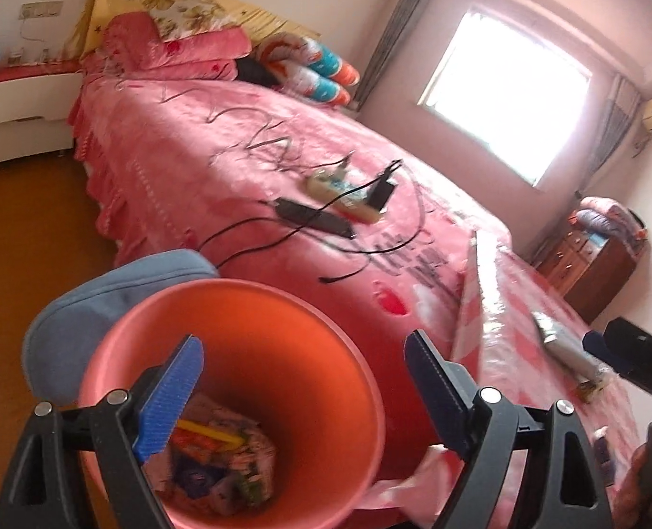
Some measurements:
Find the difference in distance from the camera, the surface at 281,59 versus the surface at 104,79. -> The surface at 281,59 is more remote from the camera than the surface at 104,79 by 0.88 m.
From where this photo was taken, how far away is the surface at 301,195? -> The surface at 301,195 appears at a camera distance of 0.54 m.
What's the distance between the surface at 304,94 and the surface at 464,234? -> Measured in 3D, the distance from the surface at 304,94 to the surface at 464,234 is 1.47 m.
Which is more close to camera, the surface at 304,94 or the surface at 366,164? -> Comparing how far the surface at 304,94 and the surface at 366,164 are from the camera, the nearer is the surface at 366,164.
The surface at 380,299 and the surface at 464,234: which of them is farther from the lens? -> Comparing the surface at 380,299 with the surface at 464,234, the object at greater depth is the surface at 464,234.
